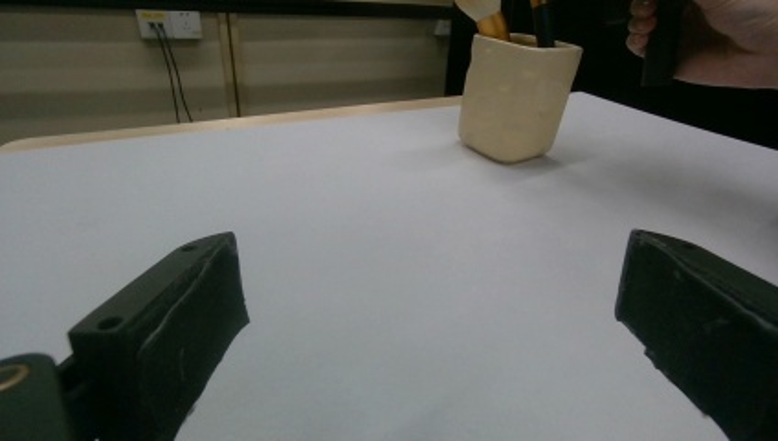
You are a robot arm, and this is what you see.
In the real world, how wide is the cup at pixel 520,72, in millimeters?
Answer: 97
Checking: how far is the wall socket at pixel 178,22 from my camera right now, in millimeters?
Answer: 1229
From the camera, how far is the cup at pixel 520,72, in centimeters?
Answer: 35
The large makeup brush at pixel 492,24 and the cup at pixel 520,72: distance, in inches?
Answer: 2
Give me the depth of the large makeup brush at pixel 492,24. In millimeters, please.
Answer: 363
